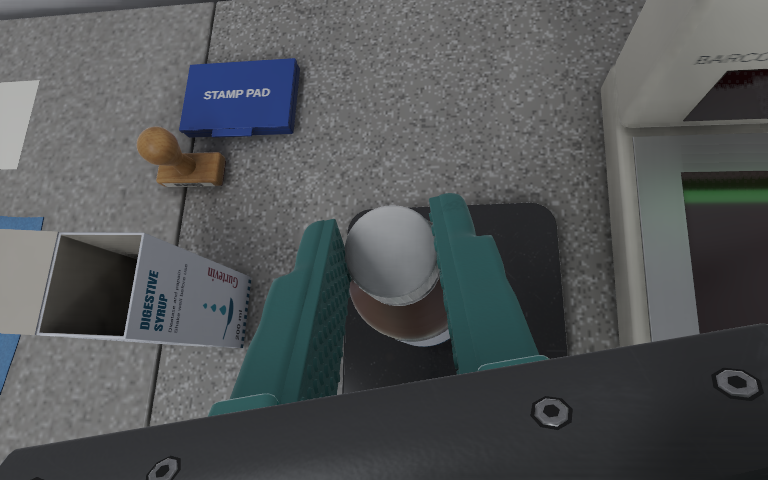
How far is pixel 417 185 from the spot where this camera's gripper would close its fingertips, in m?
0.272

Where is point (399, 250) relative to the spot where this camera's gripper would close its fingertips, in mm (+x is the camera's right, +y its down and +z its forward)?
(3, 5, -6)

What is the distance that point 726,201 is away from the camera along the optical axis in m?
0.333

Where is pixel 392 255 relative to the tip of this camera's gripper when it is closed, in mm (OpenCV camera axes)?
(1, 7, -6)

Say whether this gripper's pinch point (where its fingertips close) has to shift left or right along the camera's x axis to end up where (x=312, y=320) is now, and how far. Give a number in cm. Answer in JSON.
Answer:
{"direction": "left", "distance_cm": 1.7}

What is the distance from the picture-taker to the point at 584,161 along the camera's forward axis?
40.1cm

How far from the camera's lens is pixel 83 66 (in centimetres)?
51.8

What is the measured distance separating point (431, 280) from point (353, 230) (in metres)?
0.030

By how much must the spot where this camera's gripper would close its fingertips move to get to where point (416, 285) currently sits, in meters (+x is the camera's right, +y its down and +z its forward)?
(0.008, 0.016, -0.009)

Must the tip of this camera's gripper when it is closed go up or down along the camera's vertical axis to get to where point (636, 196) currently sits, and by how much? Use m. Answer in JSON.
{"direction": "up", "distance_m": 0.030}

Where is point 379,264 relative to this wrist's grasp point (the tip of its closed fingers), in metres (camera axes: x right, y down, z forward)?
(-0.003, 0.009, -0.006)

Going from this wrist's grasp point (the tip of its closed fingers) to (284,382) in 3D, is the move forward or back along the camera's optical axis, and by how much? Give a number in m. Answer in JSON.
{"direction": "back", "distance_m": 0.062}

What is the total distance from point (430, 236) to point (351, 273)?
0.089 feet

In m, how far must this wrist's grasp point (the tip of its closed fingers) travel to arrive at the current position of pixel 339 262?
0.020

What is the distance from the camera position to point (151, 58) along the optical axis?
50.5 cm

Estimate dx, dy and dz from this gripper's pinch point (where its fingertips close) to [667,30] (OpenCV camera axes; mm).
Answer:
(161, -118, 119)

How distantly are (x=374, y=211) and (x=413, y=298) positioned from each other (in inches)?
1.24

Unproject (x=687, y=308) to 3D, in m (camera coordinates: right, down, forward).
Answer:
(0.205, 0.046, 0.320)

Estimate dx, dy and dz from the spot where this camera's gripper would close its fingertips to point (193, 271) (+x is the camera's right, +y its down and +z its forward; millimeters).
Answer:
(-135, 24, 180)

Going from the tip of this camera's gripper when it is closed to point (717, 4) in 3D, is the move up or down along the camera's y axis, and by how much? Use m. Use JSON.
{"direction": "up", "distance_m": 0.114}
